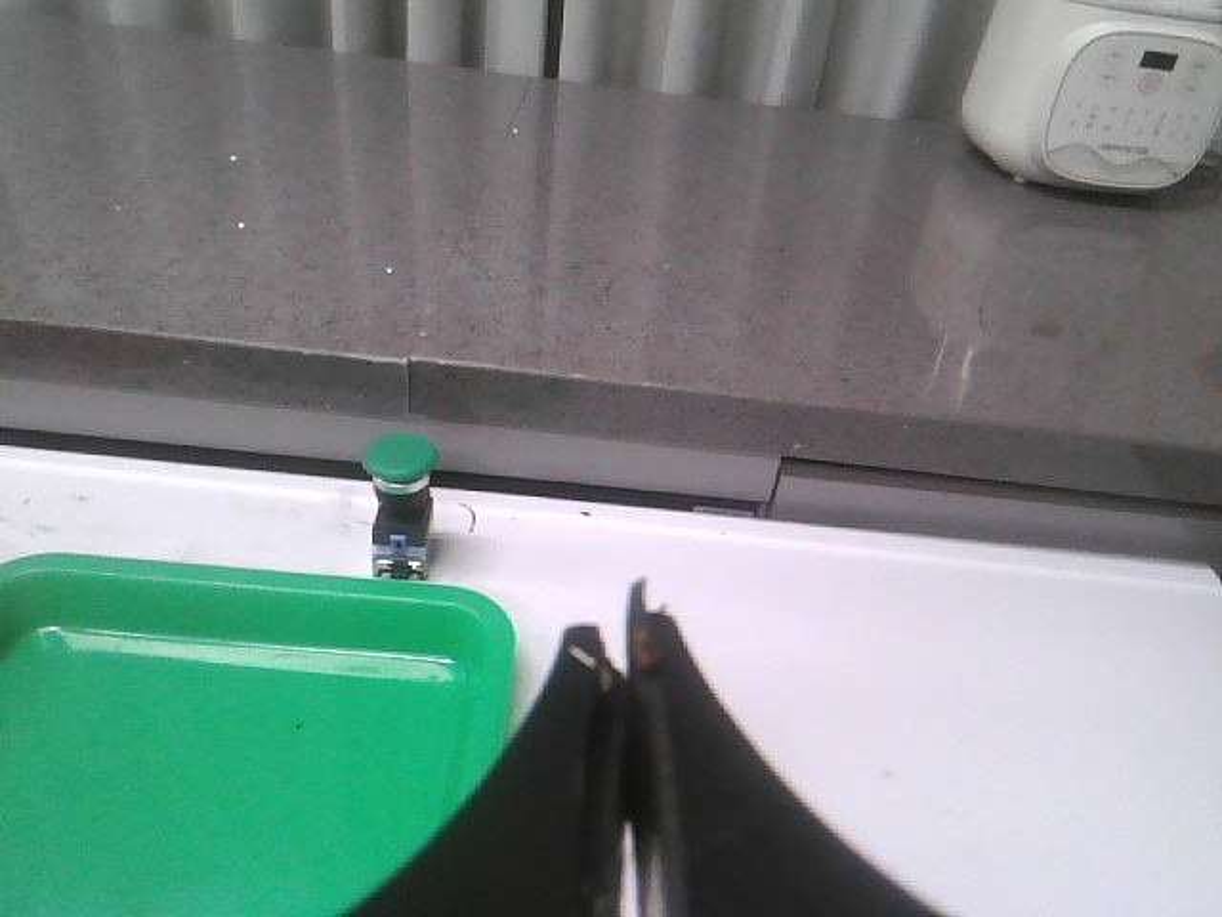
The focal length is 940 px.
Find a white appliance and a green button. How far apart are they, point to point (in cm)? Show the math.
White appliance: pixel (1093, 94), depth ~ 80.4 cm
Green button: pixel (396, 457), depth ~ 48.6 cm
Difference across the image ~ 60.2 cm
Depth difference = 80.4 - 48.6 = 31.8 cm
Total distance = sqrt(difference across the image**2 + depth difference**2) = sqrt(60.2**2 + 31.8**2) = 68.1 cm
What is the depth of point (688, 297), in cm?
63.2
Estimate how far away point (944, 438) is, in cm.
54.3
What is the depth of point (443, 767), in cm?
42.2
